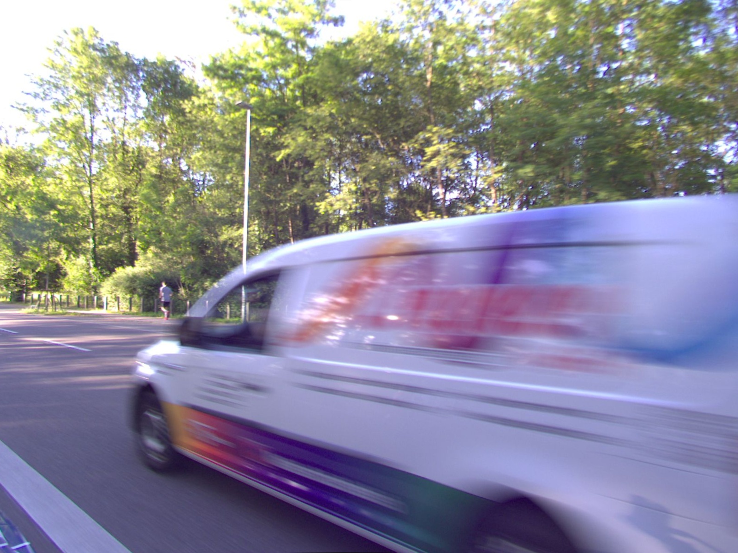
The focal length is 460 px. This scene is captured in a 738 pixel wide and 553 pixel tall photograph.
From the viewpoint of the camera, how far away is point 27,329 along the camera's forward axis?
15614 millimetres

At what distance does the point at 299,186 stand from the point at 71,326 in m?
12.6

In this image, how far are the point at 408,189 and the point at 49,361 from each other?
22.6 meters

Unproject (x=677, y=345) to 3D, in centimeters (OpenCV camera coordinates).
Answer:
(97, 21, 149)

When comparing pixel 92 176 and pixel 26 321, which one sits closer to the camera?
pixel 26 321

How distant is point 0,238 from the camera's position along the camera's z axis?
119 ft

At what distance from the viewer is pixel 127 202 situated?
108ft

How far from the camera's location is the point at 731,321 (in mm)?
1426

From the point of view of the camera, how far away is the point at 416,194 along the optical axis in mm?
30301

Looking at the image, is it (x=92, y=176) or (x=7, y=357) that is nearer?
(x=7, y=357)

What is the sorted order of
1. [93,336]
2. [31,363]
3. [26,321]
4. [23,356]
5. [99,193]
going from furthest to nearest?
[99,193]
[26,321]
[93,336]
[23,356]
[31,363]

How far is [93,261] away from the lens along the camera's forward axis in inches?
1290

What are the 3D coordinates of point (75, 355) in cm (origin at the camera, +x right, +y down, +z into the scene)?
(-646, 168, 982)

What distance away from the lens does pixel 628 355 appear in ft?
5.14

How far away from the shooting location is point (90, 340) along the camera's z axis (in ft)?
41.6

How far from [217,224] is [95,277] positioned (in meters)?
15.9

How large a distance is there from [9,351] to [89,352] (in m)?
2.05

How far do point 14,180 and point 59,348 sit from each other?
122 feet

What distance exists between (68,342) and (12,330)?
5.37m

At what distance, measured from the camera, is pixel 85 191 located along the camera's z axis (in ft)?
107

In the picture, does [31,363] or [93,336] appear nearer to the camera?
[31,363]

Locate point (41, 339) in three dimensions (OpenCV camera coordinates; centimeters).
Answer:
(-926, 174, 1260)

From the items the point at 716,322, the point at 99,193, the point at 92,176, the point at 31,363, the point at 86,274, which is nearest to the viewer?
the point at 716,322
